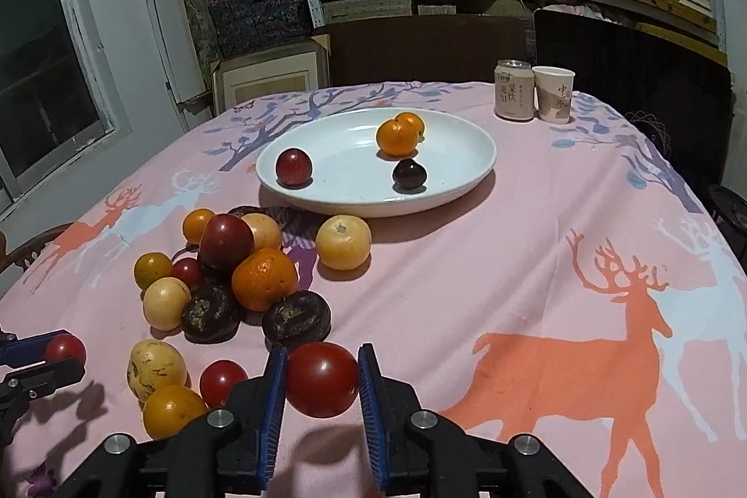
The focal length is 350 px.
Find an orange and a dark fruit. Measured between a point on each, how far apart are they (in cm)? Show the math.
Orange: pixel (266, 276), depth ≈ 22.1 cm
Dark fruit: pixel (294, 164), depth ≈ 33.4 cm
Gap in the image plane ≈ 10.9 cm
Depth gap = 33.4 − 22.1 = 11.3 cm
Straight-line distance = √(gap in the image plane² + depth gap²) = √(10.9² + 11.3²) = 15.7 cm
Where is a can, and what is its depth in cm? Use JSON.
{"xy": [515, 81], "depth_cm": 39.3}
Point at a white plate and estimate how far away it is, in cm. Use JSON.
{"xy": [350, 177], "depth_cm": 35.4}
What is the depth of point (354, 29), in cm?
119.2
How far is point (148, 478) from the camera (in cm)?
6.2
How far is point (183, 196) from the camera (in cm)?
42.0
